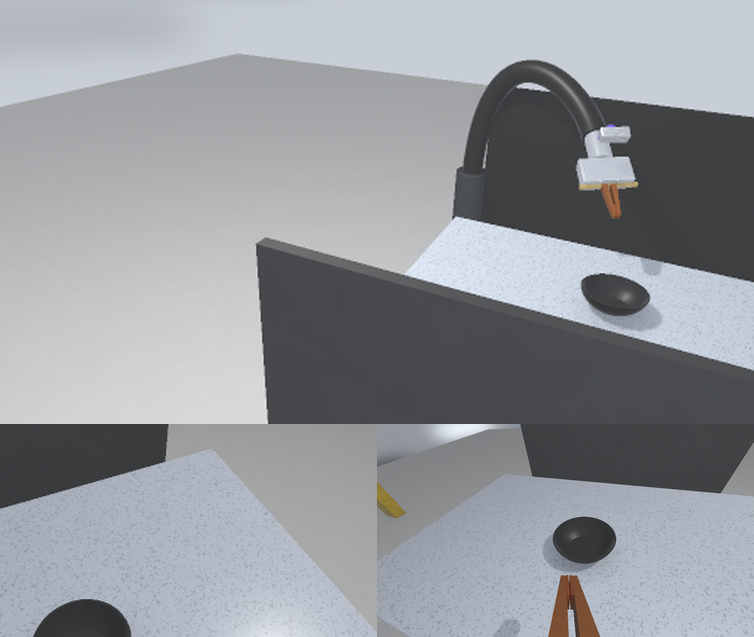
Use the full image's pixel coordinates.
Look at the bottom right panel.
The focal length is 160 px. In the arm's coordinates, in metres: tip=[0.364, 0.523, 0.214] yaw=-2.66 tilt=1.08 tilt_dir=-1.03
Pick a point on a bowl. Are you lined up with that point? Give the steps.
Bowl: at (584, 539)
Going straight down, the gripper lands at: (574, 625)
Error right in the picture ≈ 0.028 m
Error up in the picture ≈ 0.165 m
Picture right, in the arm's axes = (cos(yaw), sin(yaw)) = (cos(-2.66), sin(-2.66)) = (-0.886, -0.463)
Picture up, in the arm's axes = (-sin(yaw), cos(yaw)) = (0.463, -0.886)
Move = error right × picture right + error up × picture up = 0.028 × (-0.886, -0.463) + 0.165 × (0.463, -0.886) = (0.052, -0.159) m
Goal = tip + move = (0.364, 0.523) + (0.052, -0.159) = (0.416, 0.364) m
Length of the move = √(0.052² + (-0.159)²) = 0.167 m
Lined up (within 0.02 m)? 0.167 ≥ 0.02, so no
